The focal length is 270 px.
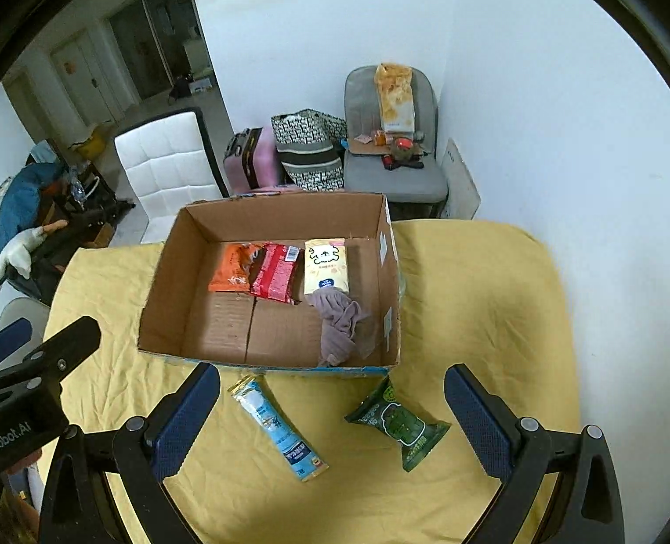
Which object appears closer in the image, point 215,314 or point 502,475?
point 502,475

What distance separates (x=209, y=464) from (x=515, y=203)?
795 millimetres

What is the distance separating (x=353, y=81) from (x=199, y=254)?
2.985 ft

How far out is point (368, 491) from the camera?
10.76 inches

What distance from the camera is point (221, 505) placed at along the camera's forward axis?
256mm

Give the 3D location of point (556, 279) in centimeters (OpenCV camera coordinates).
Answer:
(40.0, 0.7, 36.8)

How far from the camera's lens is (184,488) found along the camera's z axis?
26.2 centimetres

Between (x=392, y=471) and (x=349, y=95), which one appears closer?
(x=392, y=471)

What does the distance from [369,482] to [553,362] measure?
330mm

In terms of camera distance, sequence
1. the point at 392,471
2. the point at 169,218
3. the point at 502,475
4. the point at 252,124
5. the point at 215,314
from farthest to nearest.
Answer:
1. the point at 252,124
2. the point at 169,218
3. the point at 215,314
4. the point at 392,471
5. the point at 502,475

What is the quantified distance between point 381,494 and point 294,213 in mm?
433

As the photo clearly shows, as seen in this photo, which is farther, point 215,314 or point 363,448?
point 215,314

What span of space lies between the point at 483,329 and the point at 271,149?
0.985 metres

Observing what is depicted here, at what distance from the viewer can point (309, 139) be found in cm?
90.2

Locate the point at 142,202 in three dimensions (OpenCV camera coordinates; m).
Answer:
(-0.750, -0.283, 0.842)

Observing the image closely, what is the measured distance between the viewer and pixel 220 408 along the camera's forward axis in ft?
1.094

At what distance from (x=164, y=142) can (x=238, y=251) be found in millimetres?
608

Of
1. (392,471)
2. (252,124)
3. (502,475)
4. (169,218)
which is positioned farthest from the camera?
(252,124)

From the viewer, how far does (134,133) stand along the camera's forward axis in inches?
24.31

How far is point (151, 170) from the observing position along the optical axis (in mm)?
739

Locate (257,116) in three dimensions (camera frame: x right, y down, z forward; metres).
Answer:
(-0.351, -0.722, 1.065)

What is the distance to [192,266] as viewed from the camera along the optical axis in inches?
16.55

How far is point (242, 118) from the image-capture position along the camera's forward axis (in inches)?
42.19
